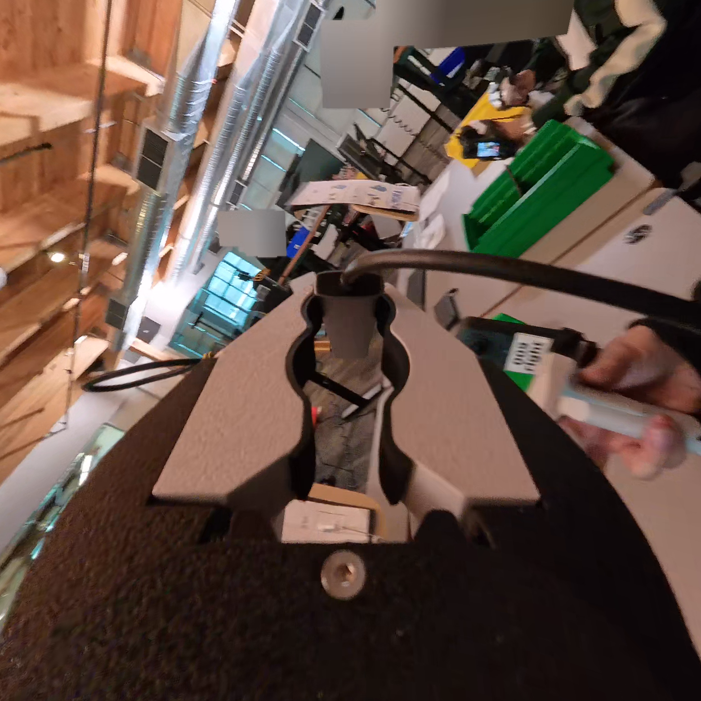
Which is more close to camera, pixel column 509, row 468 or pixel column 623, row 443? pixel column 509, row 468
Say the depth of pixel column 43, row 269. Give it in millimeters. approx. 4199 millimeters
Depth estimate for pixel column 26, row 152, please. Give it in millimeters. approx. 2949 millimeters
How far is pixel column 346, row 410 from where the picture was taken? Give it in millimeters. approx. 3269 millimeters
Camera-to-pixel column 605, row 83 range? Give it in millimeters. approx. 725 millimeters
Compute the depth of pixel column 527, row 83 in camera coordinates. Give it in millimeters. approx. 1110 millimeters
